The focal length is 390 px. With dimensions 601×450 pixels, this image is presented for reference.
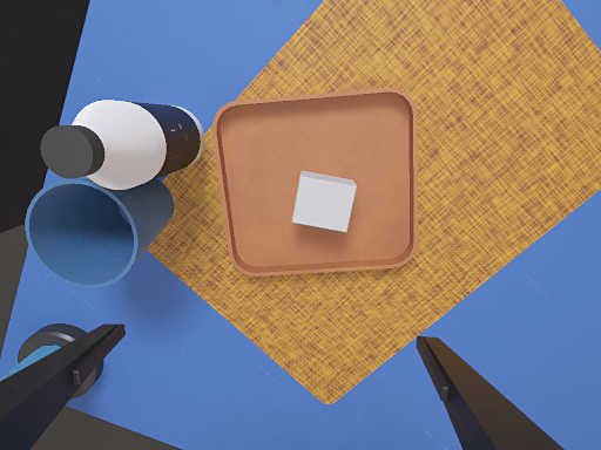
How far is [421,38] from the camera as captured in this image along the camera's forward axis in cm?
35.3

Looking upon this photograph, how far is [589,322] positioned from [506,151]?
21.7cm

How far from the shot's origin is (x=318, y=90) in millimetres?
368

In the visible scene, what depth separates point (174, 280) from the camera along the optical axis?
42.7 cm

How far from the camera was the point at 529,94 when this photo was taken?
0.36 m

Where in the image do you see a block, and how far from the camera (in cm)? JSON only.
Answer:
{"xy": [324, 202], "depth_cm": 35.4}

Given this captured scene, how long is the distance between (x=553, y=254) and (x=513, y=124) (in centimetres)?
14.4

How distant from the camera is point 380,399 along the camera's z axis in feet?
1.50

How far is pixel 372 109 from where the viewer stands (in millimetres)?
368

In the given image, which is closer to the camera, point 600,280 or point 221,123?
point 221,123

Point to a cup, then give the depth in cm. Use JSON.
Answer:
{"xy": [95, 229], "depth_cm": 36.4}

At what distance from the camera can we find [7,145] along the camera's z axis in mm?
686

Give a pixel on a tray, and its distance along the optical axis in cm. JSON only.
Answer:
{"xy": [322, 145], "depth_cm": 37.9}

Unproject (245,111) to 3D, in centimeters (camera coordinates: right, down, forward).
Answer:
(-5.3, -10.9, 37.3)

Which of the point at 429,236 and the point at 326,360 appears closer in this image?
the point at 429,236

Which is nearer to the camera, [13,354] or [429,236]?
[429,236]

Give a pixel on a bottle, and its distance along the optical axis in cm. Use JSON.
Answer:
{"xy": [123, 143], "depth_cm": 24.6}

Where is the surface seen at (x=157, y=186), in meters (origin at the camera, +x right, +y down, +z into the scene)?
(-0.138, -0.037, 0.376)

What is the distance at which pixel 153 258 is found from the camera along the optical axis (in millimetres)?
421

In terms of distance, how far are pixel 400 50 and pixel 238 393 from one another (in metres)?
0.41

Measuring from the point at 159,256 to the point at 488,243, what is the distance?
0.35 metres
